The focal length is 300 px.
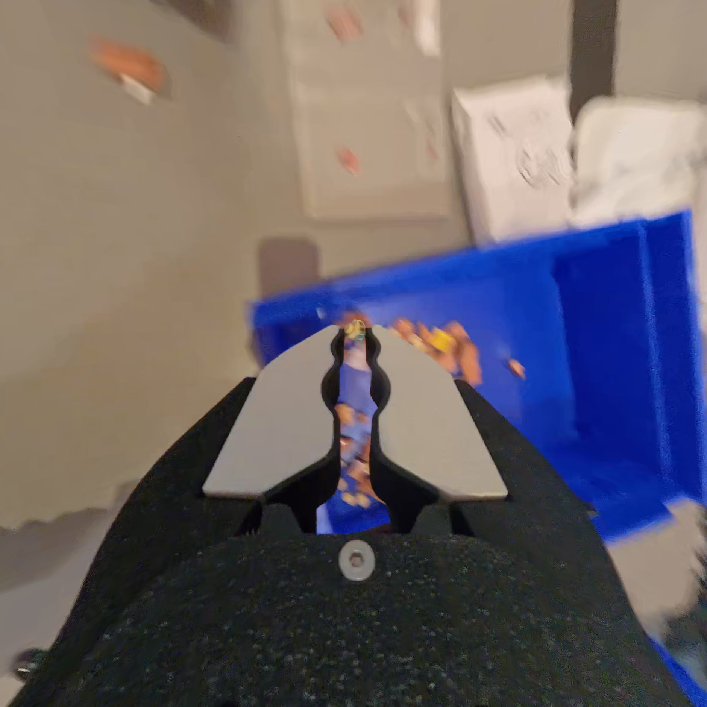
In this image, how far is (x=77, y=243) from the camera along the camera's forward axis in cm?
23.4

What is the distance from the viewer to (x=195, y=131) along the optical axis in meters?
0.235

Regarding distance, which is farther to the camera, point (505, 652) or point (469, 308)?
point (469, 308)

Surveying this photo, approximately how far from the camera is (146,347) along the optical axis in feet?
0.824

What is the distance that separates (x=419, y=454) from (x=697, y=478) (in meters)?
0.290

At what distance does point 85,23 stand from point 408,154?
249 millimetres

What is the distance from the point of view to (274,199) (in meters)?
0.249

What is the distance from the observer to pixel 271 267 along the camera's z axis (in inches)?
10.09

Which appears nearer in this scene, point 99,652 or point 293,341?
point 99,652

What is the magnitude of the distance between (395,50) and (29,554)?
514mm

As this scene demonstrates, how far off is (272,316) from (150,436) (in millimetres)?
167

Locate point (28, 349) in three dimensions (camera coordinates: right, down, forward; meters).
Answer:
(-0.253, -0.004, 0.239)

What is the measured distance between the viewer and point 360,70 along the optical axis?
0.242 metres

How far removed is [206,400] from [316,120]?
0.250 metres

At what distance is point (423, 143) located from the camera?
25.8cm

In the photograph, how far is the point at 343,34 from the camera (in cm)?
23.6

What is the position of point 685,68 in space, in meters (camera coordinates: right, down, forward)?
(0.317, -0.273, 0.283)

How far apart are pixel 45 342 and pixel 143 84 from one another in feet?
0.682

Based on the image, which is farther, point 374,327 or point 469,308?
point 469,308

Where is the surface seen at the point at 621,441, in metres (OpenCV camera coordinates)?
(0.242, 0.078, 0.271)

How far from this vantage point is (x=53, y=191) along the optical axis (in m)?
0.227

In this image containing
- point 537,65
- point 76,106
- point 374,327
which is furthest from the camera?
point 537,65

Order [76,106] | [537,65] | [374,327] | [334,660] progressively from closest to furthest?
[334,660] < [374,327] < [76,106] < [537,65]
